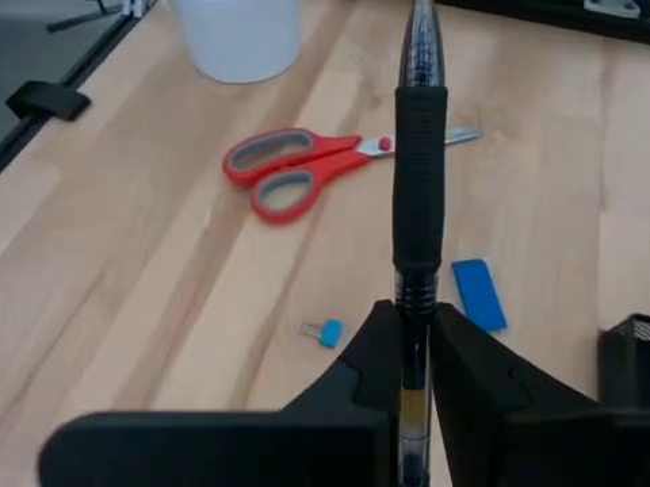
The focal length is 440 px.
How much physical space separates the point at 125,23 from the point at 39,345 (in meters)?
0.304

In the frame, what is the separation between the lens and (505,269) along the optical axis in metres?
0.273

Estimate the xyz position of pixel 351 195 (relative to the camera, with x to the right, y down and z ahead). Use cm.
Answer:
(1.9, -3.4, 30.9)

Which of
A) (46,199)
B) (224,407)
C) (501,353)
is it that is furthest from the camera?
(46,199)

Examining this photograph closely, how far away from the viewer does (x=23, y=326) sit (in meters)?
0.275

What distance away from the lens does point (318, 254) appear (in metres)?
0.287

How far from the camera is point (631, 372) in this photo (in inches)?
8.14

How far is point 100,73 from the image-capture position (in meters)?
0.386

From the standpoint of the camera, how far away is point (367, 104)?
35.3 centimetres

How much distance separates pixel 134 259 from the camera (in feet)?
0.963

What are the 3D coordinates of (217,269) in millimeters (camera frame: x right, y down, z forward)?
(-67, 17, 286)

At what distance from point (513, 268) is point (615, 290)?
2.57 inches

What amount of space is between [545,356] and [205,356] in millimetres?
197

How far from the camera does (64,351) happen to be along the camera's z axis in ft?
0.870

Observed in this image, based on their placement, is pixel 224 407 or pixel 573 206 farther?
pixel 573 206

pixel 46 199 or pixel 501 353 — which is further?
pixel 46 199

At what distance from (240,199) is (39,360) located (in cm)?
15.0
